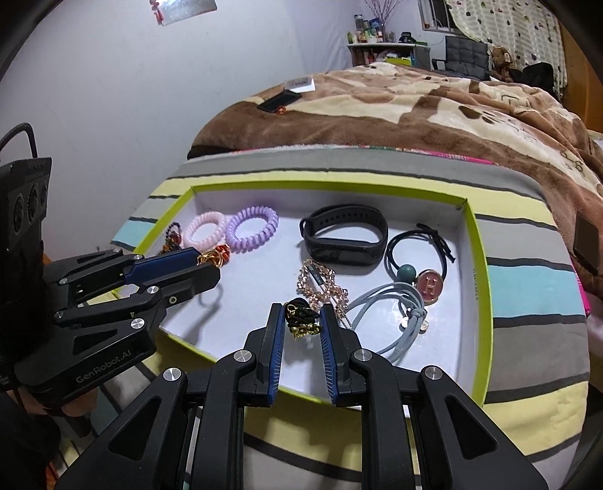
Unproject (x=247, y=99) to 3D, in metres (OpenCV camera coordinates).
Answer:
(-0.196, -0.579, 0.718)

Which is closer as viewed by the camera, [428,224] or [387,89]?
[428,224]

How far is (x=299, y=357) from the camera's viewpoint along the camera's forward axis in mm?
127

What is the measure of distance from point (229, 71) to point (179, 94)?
377 millimetres

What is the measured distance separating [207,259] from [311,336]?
105mm

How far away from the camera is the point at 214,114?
125.5 centimetres

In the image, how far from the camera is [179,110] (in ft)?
3.549

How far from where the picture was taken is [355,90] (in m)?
0.668

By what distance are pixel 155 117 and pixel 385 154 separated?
4.586 ft

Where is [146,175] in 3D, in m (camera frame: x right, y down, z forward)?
(-0.950, -0.477, 1.143)

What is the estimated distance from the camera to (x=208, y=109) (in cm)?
120.6

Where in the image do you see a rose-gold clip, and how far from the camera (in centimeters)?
[320,284], 15.2 centimeters

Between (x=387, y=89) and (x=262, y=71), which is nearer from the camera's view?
(x=387, y=89)

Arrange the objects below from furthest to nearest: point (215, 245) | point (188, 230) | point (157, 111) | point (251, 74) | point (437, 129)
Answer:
point (251, 74) → point (157, 111) → point (437, 129) → point (188, 230) → point (215, 245)

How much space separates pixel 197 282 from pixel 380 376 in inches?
4.65

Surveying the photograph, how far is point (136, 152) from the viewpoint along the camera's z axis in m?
1.025

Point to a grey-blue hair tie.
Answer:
(395, 300)

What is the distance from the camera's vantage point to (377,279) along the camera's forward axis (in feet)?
0.490

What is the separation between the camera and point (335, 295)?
0.145 m

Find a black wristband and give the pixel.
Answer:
[345, 235]
